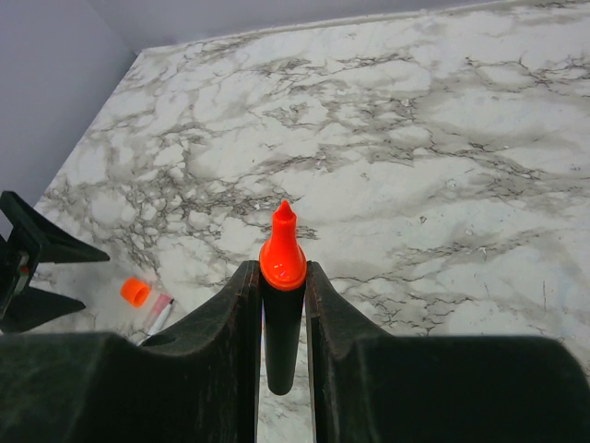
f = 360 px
how far is the spot at (137, 242) from the spot at (284, 88) in real life
Report lengths in mm. Leave out the unit. 291
State how much farther from the camera the spot at (127, 160) is than the spot at (137, 242). Report lengths in mm. Leave out the unit. 100
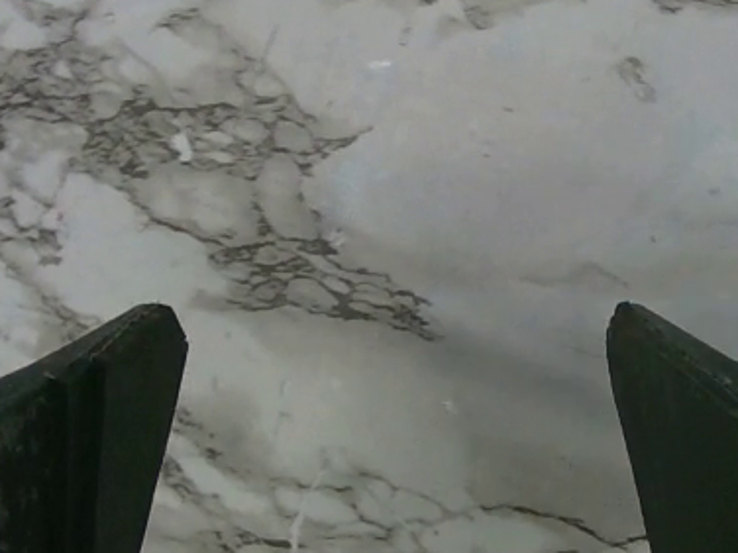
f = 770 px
how far is the spot at (448, 550) from the spot at (209, 134) in real life
Report lengths in mm. Leave out the unit. 134
State how much farther from the camera the spot at (209, 134) is than the spot at (564, 291). Report lengths in mm. Leave out the unit. 32
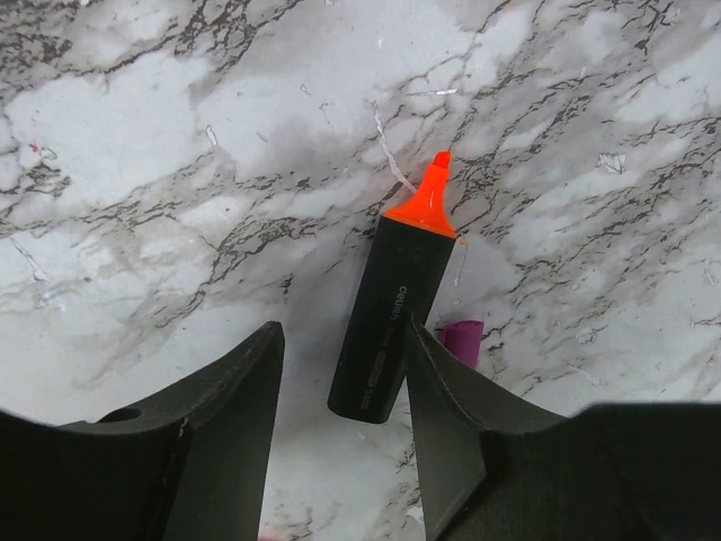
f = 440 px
how far is the spot at (64, 60) from the spot at (296, 379) in real life
Report lengths in mm. Leave out the unit. 132
State how much farther from the camera the spot at (559, 372) is than the spot at (64, 60). Report lengths in mm. Leave out the unit. 42
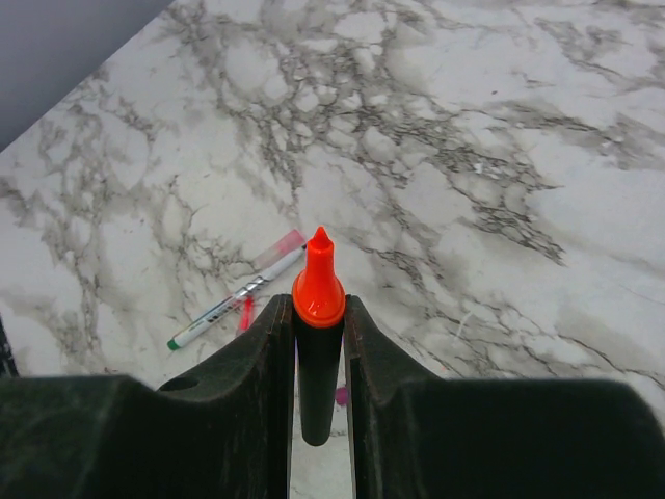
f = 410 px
how far is the spot at (522, 326) from the spot at (493, 77) in real life
Report lengths in mm. Leave out the unit. 207
State how much farther from the camera the spot at (427, 51) is than the spot at (337, 316). Report lengths in mm. Leave out the unit. 243
